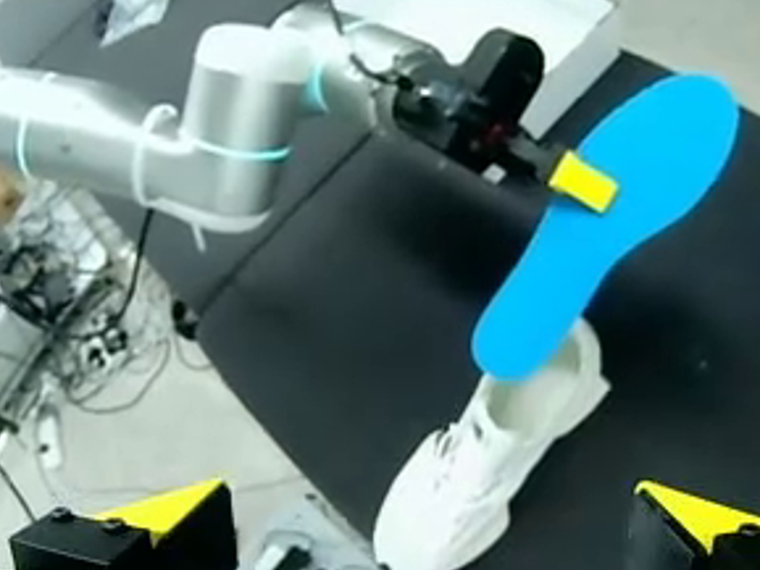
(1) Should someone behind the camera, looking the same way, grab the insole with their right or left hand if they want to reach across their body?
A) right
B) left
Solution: B)
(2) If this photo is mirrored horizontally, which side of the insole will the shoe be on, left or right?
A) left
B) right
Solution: B)
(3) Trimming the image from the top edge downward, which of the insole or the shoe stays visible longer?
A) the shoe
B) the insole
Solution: A)
